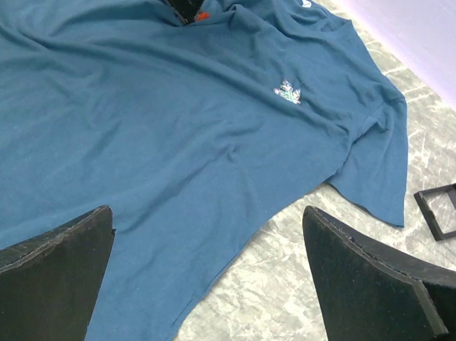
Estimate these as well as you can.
> In which direction and by how much should the end effector translate sideways to align with the garment at (86, 101)?
A) right by 15.2 cm
B) left by 15.2 cm
B) left by 15.2 cm
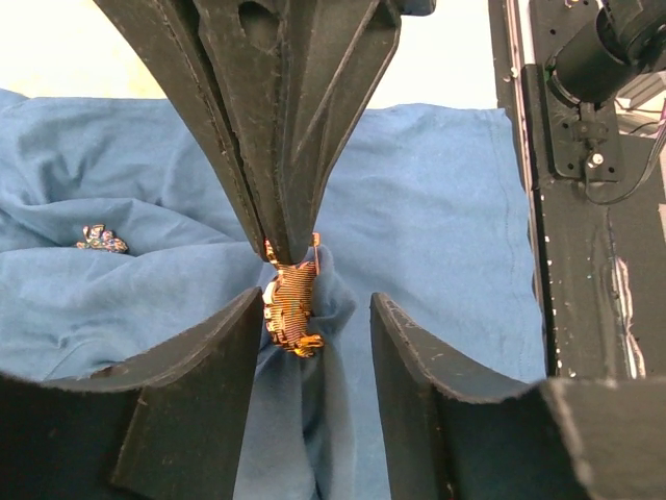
> In which direction and by how much should the end effector translate sideways to align with the brooch at (287, 296) (cm)?
left by 0.8 cm
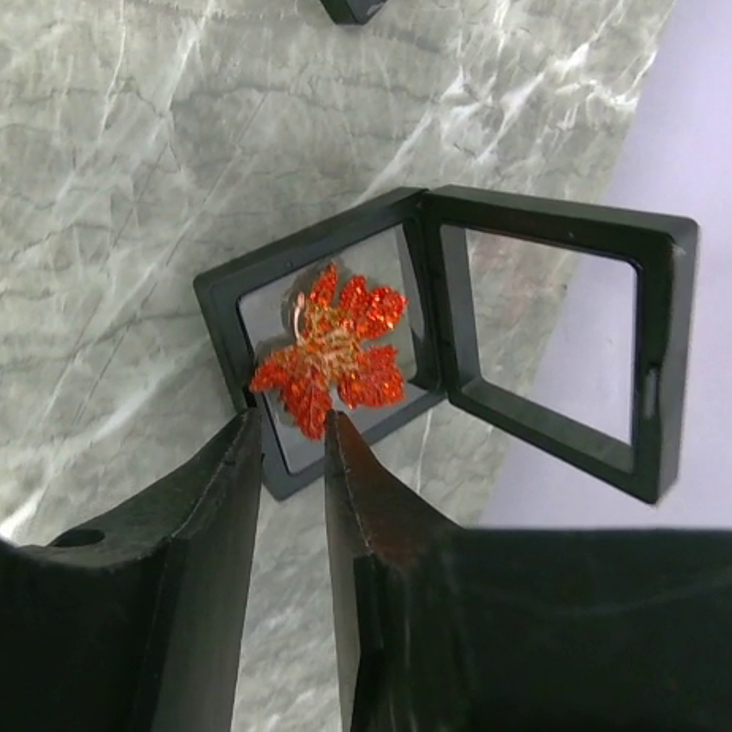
> In which direction and by how much should the end effector translate sideways to align with the small black display box at (401, 240)?
A) left by 2.9 cm
B) right by 2.9 cm
B) right by 2.9 cm
